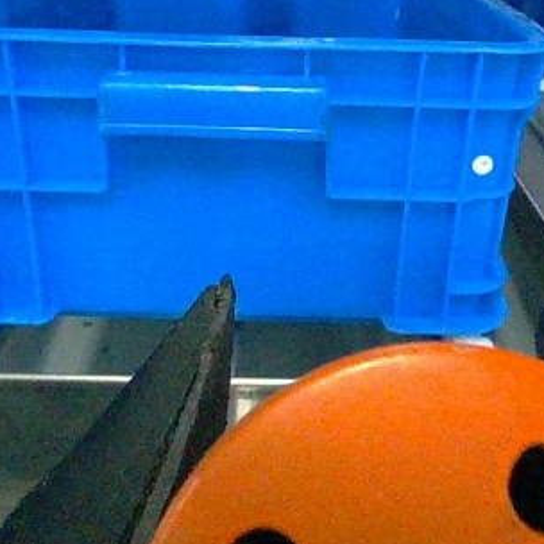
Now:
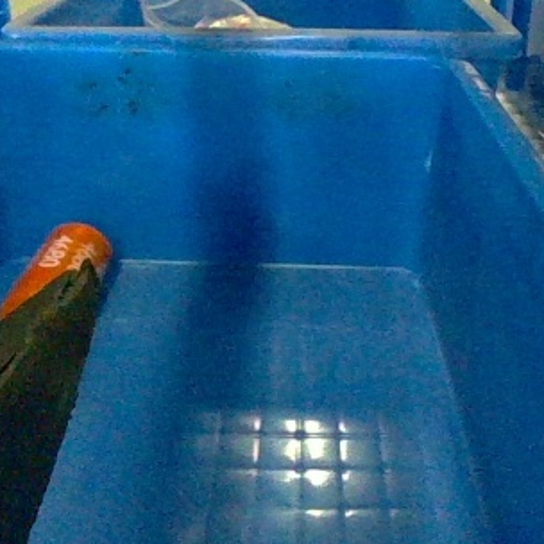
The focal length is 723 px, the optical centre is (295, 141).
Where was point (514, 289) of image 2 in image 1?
[437, 32]
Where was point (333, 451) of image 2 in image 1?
hidden
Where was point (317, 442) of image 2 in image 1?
hidden
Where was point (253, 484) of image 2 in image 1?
hidden
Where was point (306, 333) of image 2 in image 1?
hidden
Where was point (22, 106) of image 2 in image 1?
out of view
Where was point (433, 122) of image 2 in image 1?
out of view
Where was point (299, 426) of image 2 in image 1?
hidden
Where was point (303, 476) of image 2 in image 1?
hidden
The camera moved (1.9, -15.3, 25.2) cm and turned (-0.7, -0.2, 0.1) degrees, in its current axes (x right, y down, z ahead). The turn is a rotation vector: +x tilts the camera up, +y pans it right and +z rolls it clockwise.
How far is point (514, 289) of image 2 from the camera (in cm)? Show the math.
Same point in image 1: (437, 32)
Lens distortion: small
Corrected for the turn = (437, 32) rotated by (0.7, 0.2, -0.1) degrees = (440, 23)
Parallax in y = 23 - 289 = -266 px
Pixels from centre = 23 - 141 = -118 px
Depth = (focal length * move down - pixels from centre * move ahead) / parallax = (723 * (-15.3) - (-118) * 25.2) / (-266) = (-11061.9 - (-2973.6)) / (-266) = -8088.3 / (-266) = 30.4 cm
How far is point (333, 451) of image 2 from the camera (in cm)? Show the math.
Same point in image 1: hidden, so can't triangulate
Estimated depth: about 36.7 cm
